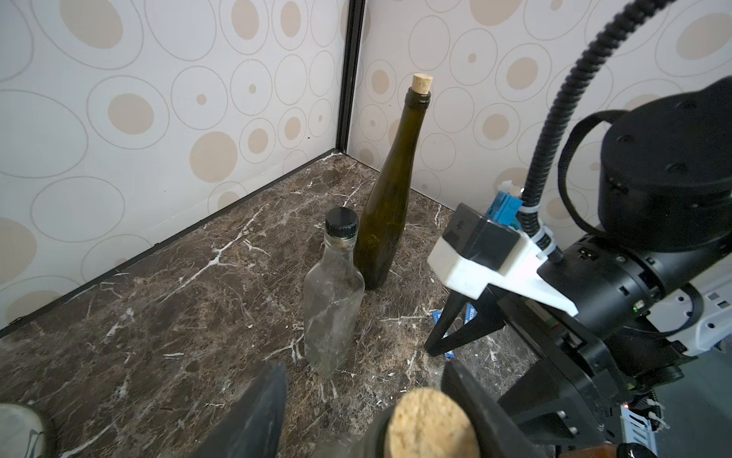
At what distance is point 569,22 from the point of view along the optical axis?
18.91 inches

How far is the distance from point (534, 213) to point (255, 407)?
16.9 cm

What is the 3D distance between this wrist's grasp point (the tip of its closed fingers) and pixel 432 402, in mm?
33

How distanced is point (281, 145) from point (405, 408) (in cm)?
70.5

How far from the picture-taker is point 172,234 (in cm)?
52.7

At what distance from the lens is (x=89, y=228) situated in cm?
41.3

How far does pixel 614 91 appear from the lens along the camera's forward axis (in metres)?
0.490

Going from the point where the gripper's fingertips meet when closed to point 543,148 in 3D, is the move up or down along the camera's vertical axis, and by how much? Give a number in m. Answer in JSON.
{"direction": "up", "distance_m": 0.090}

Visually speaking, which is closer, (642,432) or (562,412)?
(562,412)

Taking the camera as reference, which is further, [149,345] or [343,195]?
[343,195]

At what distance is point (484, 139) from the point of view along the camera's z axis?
2.152 feet

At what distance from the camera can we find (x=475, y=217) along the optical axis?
0.482ft

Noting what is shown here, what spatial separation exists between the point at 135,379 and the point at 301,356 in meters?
0.215

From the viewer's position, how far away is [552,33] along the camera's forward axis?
0.499 m

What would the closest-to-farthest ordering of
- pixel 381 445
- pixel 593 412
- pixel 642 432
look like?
pixel 381 445
pixel 593 412
pixel 642 432

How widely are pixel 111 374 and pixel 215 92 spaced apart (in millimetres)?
450

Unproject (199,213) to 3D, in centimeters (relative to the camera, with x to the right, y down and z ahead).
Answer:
(-35.9, -2.9, 56.3)

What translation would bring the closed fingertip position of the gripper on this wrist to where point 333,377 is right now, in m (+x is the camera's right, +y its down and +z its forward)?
(-0.044, 0.157, 0.285)

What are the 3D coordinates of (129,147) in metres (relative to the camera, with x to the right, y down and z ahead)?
(-0.377, -0.121, 0.412)

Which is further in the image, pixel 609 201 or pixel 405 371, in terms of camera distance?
pixel 405 371

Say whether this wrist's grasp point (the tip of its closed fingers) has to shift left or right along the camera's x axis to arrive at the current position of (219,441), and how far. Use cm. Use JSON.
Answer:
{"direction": "left", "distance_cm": 3.4}

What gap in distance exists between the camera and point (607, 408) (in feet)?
0.515

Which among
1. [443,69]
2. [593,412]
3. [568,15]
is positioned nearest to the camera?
[593,412]

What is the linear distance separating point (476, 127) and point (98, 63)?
71.5 cm

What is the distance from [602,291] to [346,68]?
768mm

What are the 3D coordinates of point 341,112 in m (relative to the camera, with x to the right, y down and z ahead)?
(-0.070, -0.347, 0.820)

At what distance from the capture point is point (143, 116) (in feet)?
1.343
